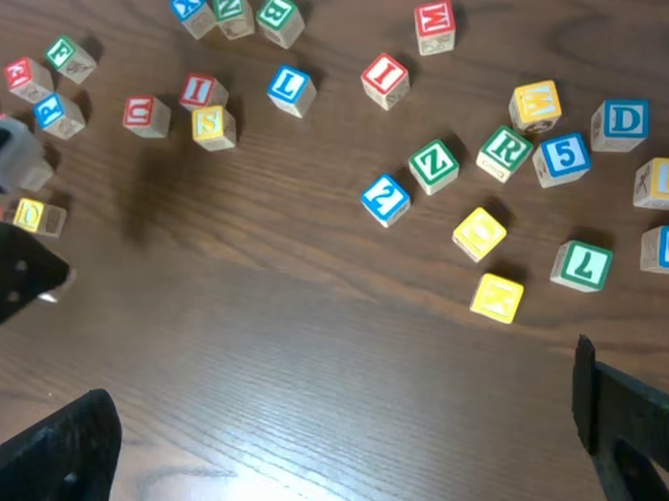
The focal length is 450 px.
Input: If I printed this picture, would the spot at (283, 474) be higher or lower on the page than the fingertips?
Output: The spot at (283, 474) is lower in the picture.
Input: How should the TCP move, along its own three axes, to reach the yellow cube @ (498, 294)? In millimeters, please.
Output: Move the gripper 124 mm to the right, 102 mm down and 224 mm forward.
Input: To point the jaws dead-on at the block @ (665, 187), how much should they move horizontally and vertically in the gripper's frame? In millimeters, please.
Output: In gripper coordinates, pointing the fingers straight at the block @ (665, 187) calls for a shift of 241 mm to the right and 24 mm down.
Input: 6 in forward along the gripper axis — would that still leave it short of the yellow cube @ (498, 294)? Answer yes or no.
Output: Yes
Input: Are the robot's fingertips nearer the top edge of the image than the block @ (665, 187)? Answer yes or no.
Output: No.
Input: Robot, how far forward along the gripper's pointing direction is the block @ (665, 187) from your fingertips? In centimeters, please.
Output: Roughly 24.5 cm ahead of the tips.
